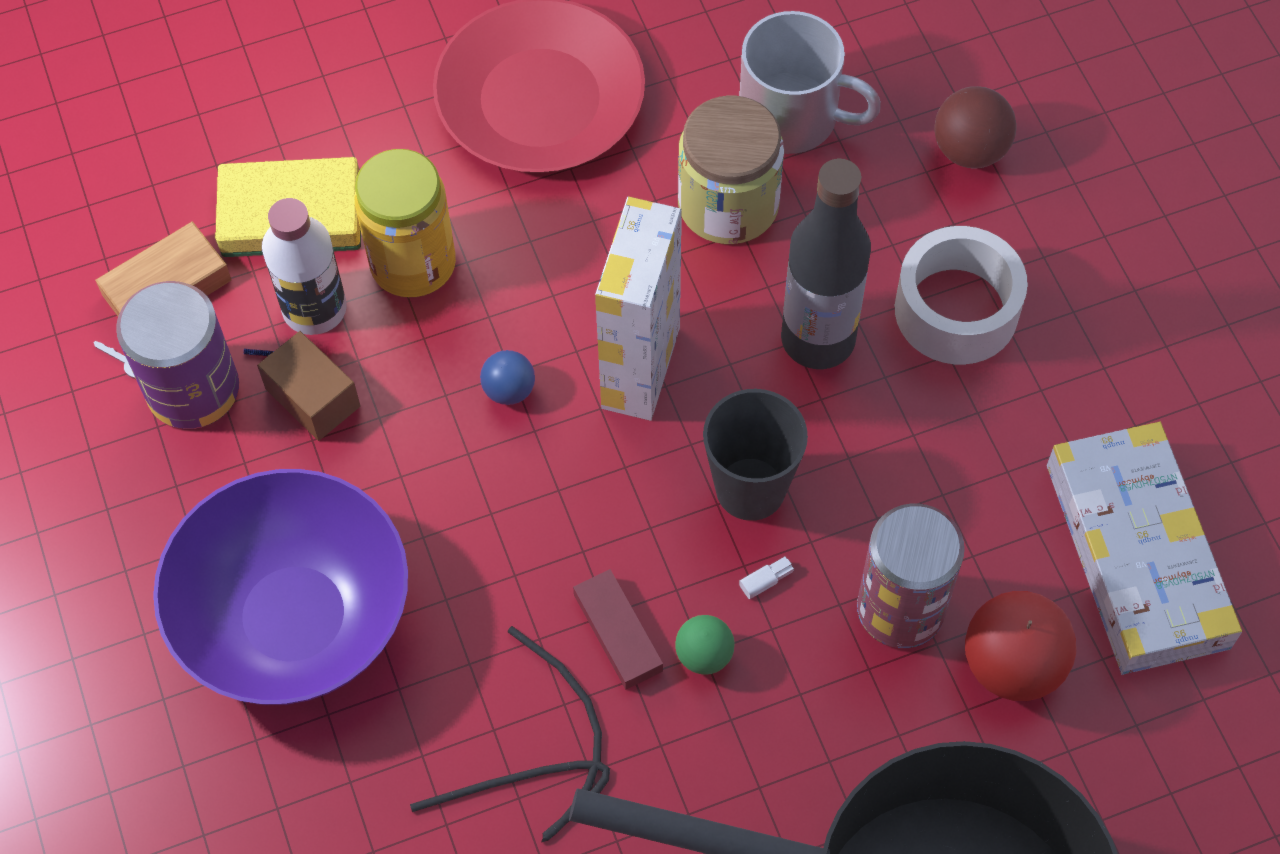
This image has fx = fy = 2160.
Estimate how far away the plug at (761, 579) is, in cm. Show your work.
Actual size ≈ 4.1 cm
Opposite edges: (743, 590), (790, 563)
Apparent size = √((790 - 743)² + (590 - 563)²) = 54 px
Depth = focal length × actual size / apparent size = 2160 × 4.1 / 54 = 164.0 cm
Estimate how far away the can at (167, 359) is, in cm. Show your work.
Actual size ≈ 7.2 cm
Opposite edges: (133, 373), (223, 337)
Apparent size = √((223 - 133)² + (373 - 337)²) = 97 px
Depth = focal length × actual size / apparent size = 2160 × 7.2 / 97 = 160.3 cm
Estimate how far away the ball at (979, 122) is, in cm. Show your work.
Actual size ≈ 6.5 cm
Opposite edges: (946, 156), (1004, 98)
Apparent size = √((1004 - 946)² + (156 - 98)²) = 82 px
Depth = focal length × actual size / apparent size = 2160 × 6.5 / 82 = 171.2 cm
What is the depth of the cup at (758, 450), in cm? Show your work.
Actual size ≈ 9.7 cm
Opposite edges: (744, 390), (773, 512)
Apparent size = √((773 - 744)² + (512 - 390)²) = 125 px
Depth = focal length × actual size / apparent size = 2160 × 9.7 / 125 = 167.6 cm
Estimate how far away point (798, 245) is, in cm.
159.0
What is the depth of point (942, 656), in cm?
160.4
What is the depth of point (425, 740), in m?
1.578
